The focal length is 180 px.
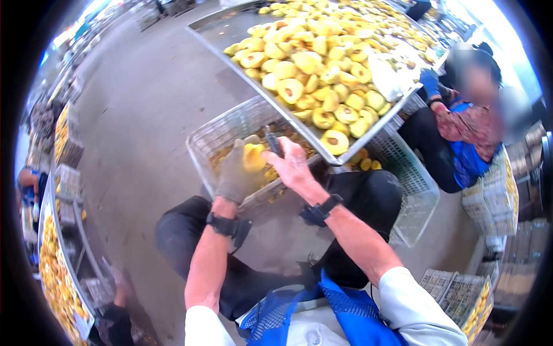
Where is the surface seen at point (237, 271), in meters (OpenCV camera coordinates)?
(-0.118, 0.234, 0.388)

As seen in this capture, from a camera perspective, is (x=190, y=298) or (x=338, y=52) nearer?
(x=190, y=298)

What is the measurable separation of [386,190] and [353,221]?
0.13 m

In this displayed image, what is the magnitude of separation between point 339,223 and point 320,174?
600 mm

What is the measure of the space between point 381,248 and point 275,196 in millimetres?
640

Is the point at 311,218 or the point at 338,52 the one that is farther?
the point at 338,52

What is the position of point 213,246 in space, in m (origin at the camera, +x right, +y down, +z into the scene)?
(-0.144, 0.141, 0.320)

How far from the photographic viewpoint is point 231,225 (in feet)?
1.17

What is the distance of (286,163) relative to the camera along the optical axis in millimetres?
365

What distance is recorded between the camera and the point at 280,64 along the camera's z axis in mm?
470

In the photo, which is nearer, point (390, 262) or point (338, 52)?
point (390, 262)

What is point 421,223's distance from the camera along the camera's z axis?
0.62 m

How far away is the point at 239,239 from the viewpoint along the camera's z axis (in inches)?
14.67

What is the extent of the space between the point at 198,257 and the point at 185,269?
0.234 feet

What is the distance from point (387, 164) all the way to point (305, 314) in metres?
0.86

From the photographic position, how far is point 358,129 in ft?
1.56

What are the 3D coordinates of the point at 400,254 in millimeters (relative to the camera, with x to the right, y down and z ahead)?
(642, 427, 754)

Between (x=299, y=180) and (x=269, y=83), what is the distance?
333mm

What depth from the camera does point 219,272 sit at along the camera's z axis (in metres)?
0.31

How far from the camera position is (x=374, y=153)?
2.978ft

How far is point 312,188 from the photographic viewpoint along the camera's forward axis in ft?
1.13
